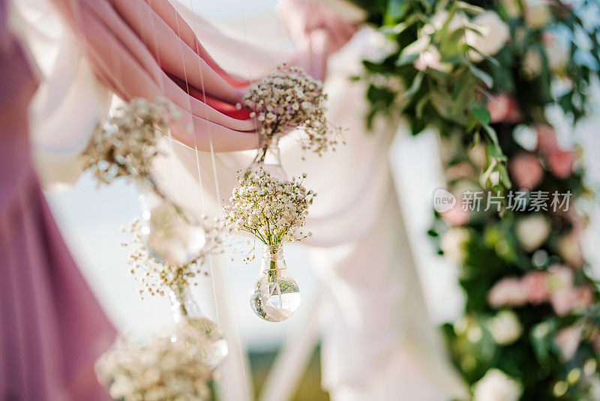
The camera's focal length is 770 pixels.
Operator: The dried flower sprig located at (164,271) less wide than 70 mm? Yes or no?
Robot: No
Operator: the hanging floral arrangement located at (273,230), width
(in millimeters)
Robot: 93 mm
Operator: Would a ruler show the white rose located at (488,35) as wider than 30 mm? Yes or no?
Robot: Yes
